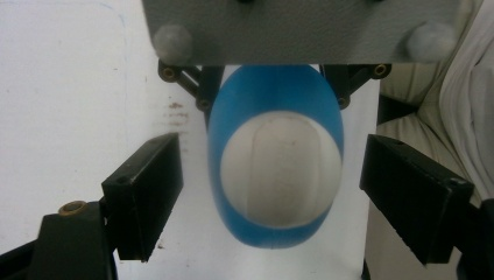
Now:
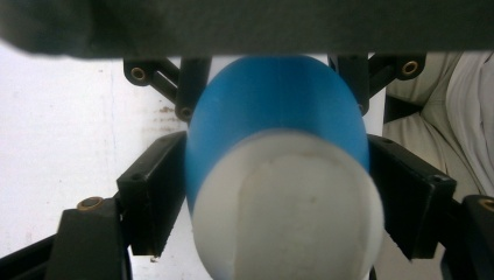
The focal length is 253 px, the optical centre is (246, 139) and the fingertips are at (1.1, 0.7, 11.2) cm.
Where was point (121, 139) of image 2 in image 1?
[133, 132]
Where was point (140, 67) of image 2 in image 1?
[171, 67]
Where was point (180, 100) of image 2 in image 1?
[200, 95]
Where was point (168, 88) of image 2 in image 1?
[190, 85]
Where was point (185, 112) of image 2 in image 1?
[204, 104]
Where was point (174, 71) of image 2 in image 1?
[196, 72]
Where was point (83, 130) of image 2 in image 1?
[97, 123]
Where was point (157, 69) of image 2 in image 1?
[183, 70]
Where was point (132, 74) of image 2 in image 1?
[163, 72]
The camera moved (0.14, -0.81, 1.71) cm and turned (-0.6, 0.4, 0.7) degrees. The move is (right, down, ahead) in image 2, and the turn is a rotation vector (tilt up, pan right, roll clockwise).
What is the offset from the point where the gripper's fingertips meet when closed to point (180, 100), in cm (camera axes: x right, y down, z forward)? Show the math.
Same point in image 1: (200, 95)
Lens distortion: small, but there's too little parallax to triangulate reliably
Depth ≈ 8.5 cm
Right of the camera = (x - centre x) * depth / focal length = (180 - 246) * 8.5 / 253 = -2.2 cm
Down from the camera = (y - centre y) * depth / focal length = (100 - 139) * 8.5 / 253 = -1.3 cm
Offset = (right, down, depth) - fingertips = (-2.2, -1.3, 8.5) - (1.1, 0.7, 11.2) = (-3.3, -2.0, -2.7) cm
Between the fingers? no
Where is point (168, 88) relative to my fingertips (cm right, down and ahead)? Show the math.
Same point in image 1: (190, 85)
Lens distortion: small, but there's too little parallax to triangulate reliably
Depth ≈ 8.8 cm
Right of the camera = (x - centre x) * depth / focal length = (168 - 246) * 8.8 / 253 = -2.7 cm
Down from the camera = (y - centre y) * depth / focal length = (88 - 139) * 8.8 / 253 = -1.8 cm
Offset = (right, down, depth) - fingertips = (-2.7, -1.8, 8.8) - (1.1, 0.7, 11.2) = (-3.8, -2.5, -2.4) cm
Between the fingers? no
